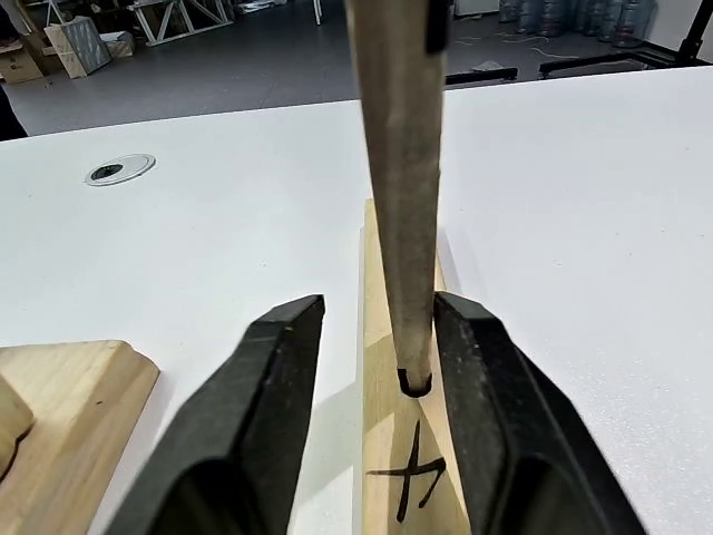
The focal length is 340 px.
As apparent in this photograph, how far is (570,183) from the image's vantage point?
0.23 m

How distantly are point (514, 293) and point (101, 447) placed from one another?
186 mm

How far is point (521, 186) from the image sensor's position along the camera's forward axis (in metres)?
0.23

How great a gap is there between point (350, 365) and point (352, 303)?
0.04m

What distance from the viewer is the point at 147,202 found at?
0.887 ft

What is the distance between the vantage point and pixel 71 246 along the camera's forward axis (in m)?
0.24

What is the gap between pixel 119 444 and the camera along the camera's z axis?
0.13 meters

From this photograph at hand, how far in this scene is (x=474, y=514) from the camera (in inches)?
2.64

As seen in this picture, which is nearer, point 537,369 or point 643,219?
point 537,369

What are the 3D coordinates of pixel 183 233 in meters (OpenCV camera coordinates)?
(-0.129, -0.035, 0.234)

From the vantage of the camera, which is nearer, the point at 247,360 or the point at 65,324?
the point at 247,360

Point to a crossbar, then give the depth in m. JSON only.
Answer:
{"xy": [396, 167], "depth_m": 0.056}

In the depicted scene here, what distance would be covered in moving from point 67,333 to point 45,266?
0.257 ft

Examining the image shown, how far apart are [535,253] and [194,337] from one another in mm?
186

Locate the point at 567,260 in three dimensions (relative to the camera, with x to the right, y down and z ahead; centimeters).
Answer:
(10.7, -1.3, 18.3)

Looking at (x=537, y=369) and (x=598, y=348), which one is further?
(x=598, y=348)

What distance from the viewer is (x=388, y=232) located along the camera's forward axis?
6.6 cm

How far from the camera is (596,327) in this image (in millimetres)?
153
